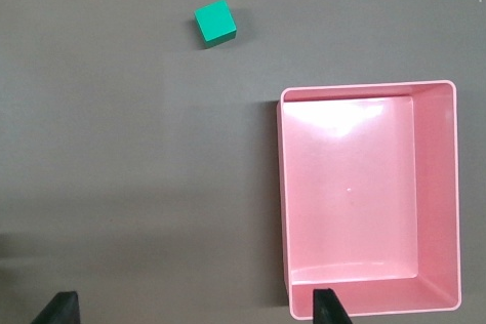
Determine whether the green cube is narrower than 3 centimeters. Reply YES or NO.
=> NO
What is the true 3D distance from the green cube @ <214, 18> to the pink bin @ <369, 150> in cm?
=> ~32.1 centimeters
